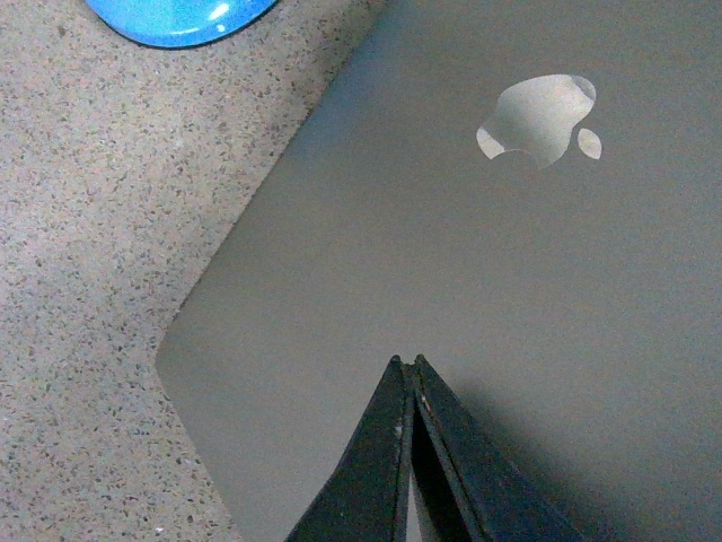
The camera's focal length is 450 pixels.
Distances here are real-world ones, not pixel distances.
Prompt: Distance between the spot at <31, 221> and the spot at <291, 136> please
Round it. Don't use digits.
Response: fifteen centimetres

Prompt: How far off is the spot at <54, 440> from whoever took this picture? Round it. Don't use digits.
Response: twenty-one centimetres

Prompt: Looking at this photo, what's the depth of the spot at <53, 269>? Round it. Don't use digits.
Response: twenty-two centimetres

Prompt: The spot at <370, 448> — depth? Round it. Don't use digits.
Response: seven centimetres

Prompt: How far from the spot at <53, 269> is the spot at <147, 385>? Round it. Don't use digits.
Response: eight centimetres

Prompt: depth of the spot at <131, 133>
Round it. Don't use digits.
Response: twenty-three centimetres

